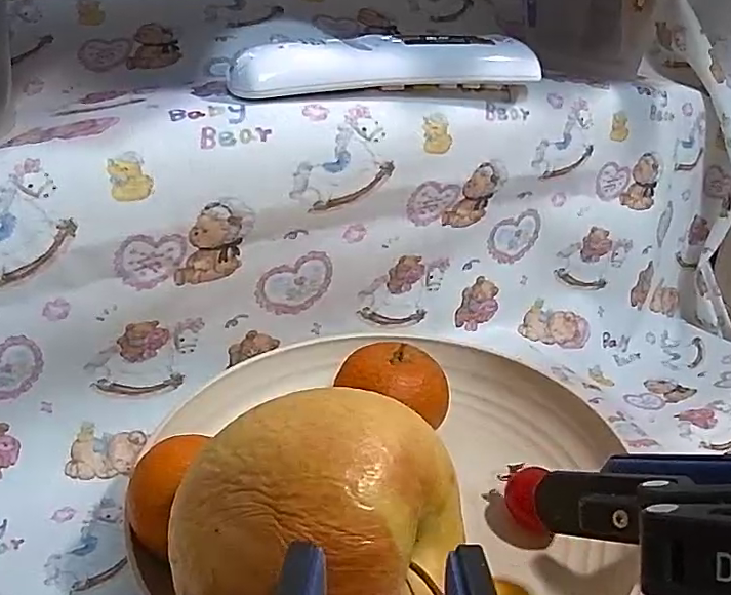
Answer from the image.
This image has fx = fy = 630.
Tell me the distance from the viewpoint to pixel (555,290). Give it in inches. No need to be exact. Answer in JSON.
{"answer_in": 15}
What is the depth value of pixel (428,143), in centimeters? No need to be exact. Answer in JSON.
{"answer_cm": 27}
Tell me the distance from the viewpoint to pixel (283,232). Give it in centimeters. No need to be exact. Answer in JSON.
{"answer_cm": 26}
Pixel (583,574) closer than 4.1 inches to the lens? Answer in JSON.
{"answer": false}
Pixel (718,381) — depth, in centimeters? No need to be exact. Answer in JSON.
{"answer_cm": 36}
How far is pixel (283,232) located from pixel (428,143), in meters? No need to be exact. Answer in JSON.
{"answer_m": 0.07}
